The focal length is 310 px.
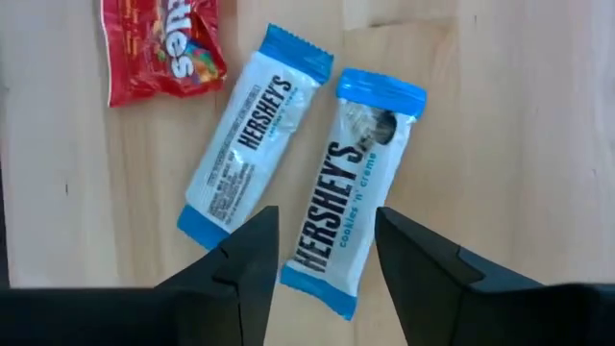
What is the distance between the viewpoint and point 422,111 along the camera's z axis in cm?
12.1

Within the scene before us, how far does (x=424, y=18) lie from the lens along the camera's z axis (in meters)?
0.120

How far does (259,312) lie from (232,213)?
0.187 feet

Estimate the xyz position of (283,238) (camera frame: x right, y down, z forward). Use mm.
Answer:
(-10, 29, 134)

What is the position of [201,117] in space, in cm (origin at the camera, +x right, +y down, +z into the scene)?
(-4.7, -2.4, 14.1)

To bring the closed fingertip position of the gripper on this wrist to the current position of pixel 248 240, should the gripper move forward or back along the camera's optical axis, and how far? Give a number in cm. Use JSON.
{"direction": "back", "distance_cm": 3.1}

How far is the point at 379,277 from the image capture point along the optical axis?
0.126 metres

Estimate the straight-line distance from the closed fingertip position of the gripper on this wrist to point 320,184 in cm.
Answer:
2.1

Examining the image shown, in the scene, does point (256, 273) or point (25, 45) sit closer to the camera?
point (256, 273)

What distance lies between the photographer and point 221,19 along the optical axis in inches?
5.40

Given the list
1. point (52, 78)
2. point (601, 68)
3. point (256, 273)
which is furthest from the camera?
point (52, 78)

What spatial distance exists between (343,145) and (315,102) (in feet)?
0.076

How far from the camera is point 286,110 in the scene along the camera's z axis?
12.3 centimetres

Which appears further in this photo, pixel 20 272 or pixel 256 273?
pixel 20 272

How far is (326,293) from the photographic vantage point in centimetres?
12.7

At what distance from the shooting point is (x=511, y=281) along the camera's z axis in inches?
2.42

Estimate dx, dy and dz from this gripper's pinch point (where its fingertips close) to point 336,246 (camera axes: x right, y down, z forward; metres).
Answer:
(0.001, 0.011, 0.014)

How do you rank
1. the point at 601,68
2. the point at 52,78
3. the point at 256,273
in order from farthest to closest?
the point at 52,78 > the point at 601,68 > the point at 256,273

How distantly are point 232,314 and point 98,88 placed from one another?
0.147 m

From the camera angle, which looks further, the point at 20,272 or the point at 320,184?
the point at 20,272

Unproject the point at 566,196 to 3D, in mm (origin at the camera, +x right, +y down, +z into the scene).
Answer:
(94, 9, 112)

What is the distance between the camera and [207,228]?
13.1cm

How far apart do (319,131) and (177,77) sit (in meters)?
0.063

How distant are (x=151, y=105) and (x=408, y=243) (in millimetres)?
128

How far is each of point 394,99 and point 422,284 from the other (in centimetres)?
6.8

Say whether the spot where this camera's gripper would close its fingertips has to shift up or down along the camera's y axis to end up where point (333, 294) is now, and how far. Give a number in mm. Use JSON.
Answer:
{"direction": "down", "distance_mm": 31}

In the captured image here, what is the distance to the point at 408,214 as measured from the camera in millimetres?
123
